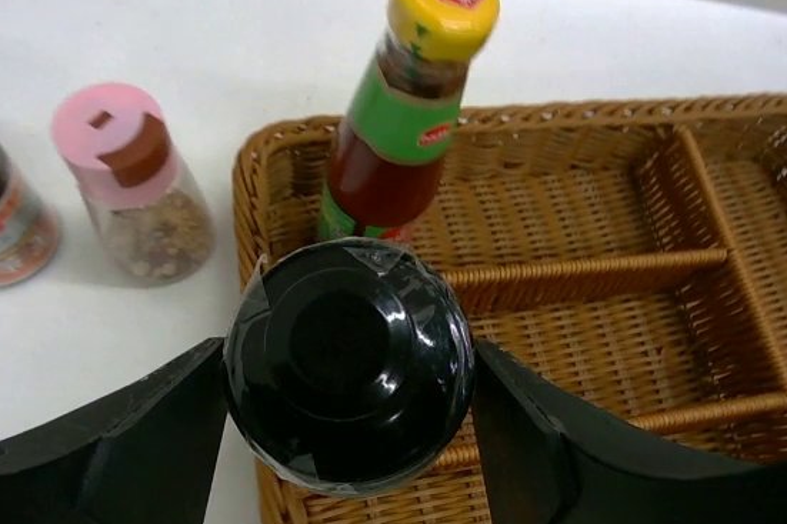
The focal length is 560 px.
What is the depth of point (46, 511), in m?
0.064
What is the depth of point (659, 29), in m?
0.459
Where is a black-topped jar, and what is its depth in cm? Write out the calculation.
Pixel: (350, 347)
Edges: (338, 241), (361, 494)
Apparent span = √((361 - 338)² + (494 - 241)²) = 254 px
True span ≈ 5.6 cm
Distance from the camera = focal length · true span / apparent span = 560 · 5.6 / 254 = 12.3 cm
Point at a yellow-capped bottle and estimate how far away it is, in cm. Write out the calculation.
Pixel: (394, 133)
Edges: (359, 87), (456, 121)
Apparent span = √((456 - 359)² + (121 - 87)²) = 103 px
True span ≈ 3.7 cm
Distance from the camera = focal length · true span / apparent span = 560 · 3.7 / 103 = 20.1 cm
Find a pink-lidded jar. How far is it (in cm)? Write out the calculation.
Pixel: (137, 186)
Edges: (88, 205), (182, 159)
Apparent span = √((182 - 88)² + (205 - 159)²) = 105 px
True span ≈ 4.8 cm
Distance from the camera = focal length · true span / apparent span = 560 · 4.8 / 105 = 25.6 cm
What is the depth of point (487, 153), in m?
0.343
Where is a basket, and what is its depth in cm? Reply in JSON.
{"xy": [579, 246], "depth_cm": 36.1}
